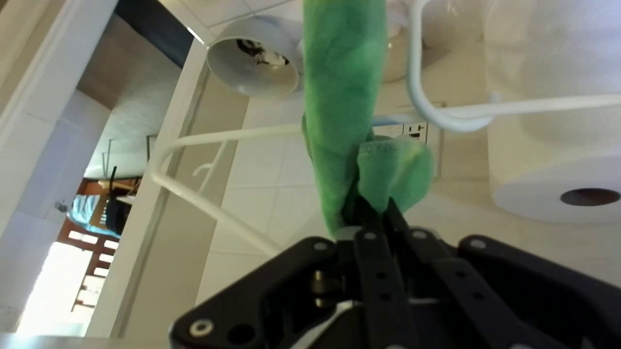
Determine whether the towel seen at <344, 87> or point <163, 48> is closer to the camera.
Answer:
towel seen at <344, 87>
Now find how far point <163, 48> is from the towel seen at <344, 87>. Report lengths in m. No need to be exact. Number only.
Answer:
2.45
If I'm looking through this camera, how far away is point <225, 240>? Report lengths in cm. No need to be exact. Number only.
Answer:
60
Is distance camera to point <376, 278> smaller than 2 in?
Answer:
no
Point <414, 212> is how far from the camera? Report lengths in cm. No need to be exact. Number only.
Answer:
46
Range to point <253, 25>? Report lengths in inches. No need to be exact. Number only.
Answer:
21
